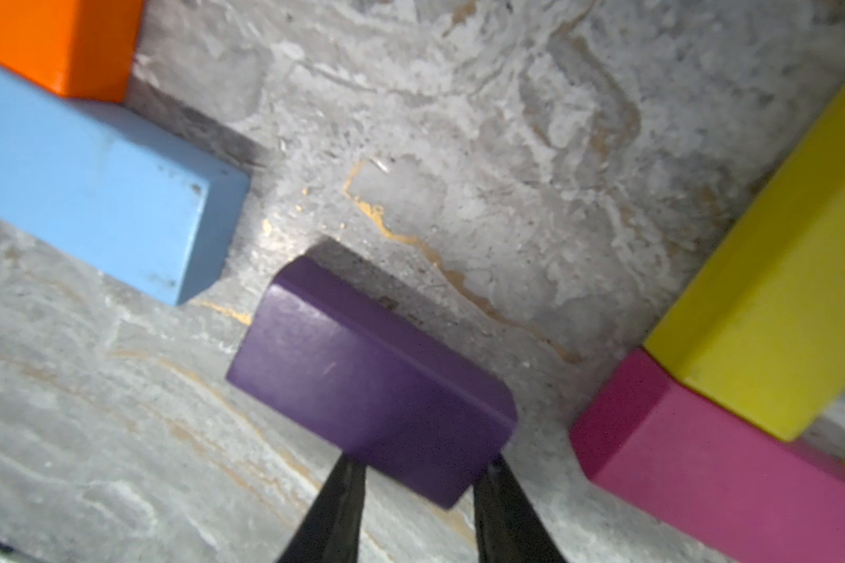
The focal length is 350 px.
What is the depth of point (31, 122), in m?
0.067
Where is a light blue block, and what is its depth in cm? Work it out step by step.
Position in the image: (71, 168)
Endpoints: (34, 235), (102, 102)
Span in pixels = sqrt((102 - 34)**2 + (235 - 102)**2) = 149 px
Actual span ~ 3.0 cm
Distance = focal length * actual span / span in pixels = 350 * 3.0 / 149 = 7.0 cm
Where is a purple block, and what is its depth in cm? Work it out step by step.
Position in the image: (334, 361)
Endpoints: (255, 311), (492, 459)
Span in pixels = sqrt((492 - 255)**2 + (459 - 311)**2) = 279 px
Actual span ~ 6.0 cm
Distance = focal length * actual span / span in pixels = 350 * 6.0 / 279 = 7.5 cm
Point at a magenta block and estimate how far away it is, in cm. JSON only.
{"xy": [750, 492], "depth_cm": 7.5}
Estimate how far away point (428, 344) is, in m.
0.083
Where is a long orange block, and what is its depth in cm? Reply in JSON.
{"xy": [47, 11], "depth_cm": 6.2}
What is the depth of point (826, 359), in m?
0.067
